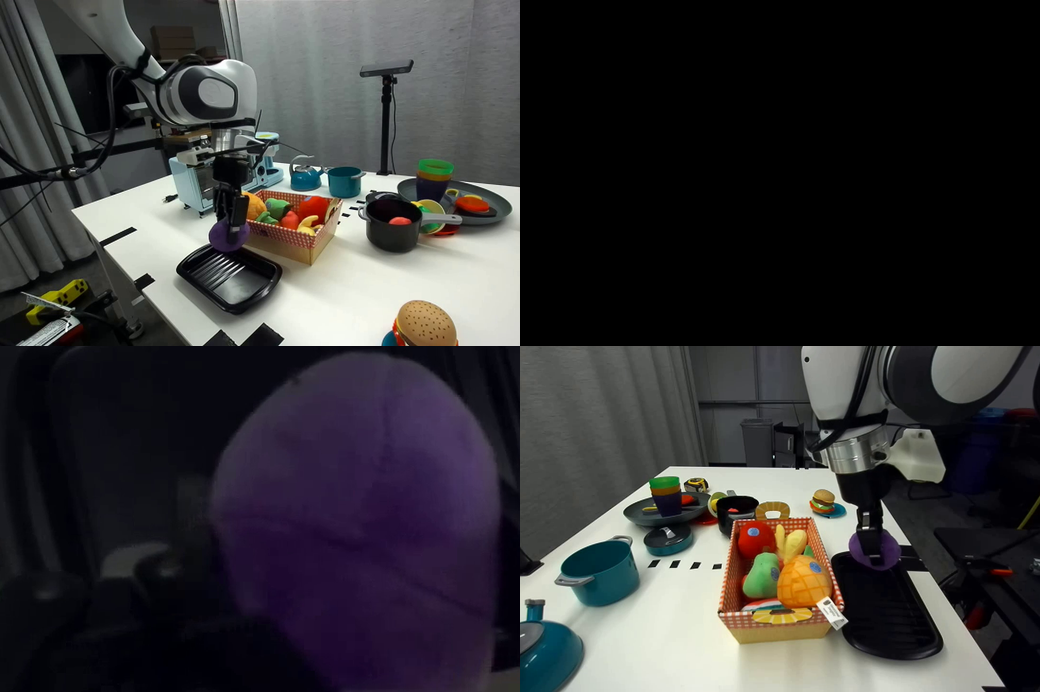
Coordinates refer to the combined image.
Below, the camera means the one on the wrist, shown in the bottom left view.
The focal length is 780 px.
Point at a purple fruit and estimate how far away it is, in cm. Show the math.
Pixel: (354, 495)
Endpoints: (209, 517), (498, 525)
Apparent span = sqrt((498 - 209)^2 + (525 - 517)^2) = 289 px
Physical span: about 5.4 cm
Distance from the camera = focal length * physical span / apparent span = 780 * 5.4 / 289 = 14.6 cm
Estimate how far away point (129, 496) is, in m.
0.282
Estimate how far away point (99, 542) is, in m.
0.284
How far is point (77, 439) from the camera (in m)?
0.284
